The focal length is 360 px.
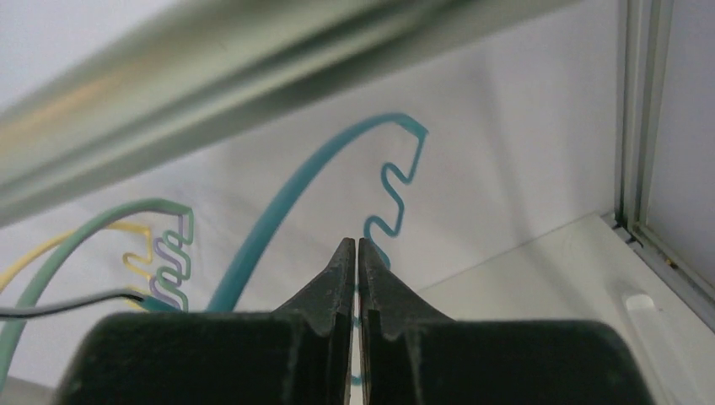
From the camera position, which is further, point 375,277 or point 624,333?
point 624,333

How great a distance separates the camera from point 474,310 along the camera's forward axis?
1.835ft

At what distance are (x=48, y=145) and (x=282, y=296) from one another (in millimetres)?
352

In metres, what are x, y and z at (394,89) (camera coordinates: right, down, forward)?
(0.035, -0.118, 0.377)

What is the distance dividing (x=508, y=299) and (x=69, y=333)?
2.168 feet

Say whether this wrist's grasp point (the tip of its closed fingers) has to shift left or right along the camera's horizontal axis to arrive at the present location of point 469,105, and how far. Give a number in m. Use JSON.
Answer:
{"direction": "right", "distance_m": 0.122}

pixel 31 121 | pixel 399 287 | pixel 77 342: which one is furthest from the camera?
pixel 77 342

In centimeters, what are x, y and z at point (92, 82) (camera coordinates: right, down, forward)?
(-23.9, -10.7, 32.0)

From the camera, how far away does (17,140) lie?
1.121 ft

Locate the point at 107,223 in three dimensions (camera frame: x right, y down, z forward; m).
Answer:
(-0.298, 0.024, 0.424)

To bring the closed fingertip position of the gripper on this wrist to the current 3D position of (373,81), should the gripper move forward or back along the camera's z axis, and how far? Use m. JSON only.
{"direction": "forward", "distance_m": 0.219}

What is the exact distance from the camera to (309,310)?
0.258 feet

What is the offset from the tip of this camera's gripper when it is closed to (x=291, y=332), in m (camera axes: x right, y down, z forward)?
(-0.005, -0.005, -0.116)

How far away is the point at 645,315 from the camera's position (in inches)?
17.30

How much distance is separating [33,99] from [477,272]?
0.59 metres

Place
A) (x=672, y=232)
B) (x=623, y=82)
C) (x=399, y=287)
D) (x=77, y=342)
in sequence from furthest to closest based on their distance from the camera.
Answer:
(x=77, y=342) > (x=672, y=232) > (x=623, y=82) > (x=399, y=287)

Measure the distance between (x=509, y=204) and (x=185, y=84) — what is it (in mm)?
435

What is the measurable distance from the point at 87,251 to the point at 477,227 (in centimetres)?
52.3

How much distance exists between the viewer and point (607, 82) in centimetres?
41.4

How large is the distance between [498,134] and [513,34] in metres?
0.12

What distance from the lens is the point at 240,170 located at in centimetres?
41.0

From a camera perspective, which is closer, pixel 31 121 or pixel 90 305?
pixel 31 121

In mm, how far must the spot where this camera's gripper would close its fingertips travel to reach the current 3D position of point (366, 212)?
335

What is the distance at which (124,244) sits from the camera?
0.45m

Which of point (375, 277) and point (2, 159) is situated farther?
point (2, 159)

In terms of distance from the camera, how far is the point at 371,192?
0.46 m

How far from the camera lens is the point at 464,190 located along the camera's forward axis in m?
0.49
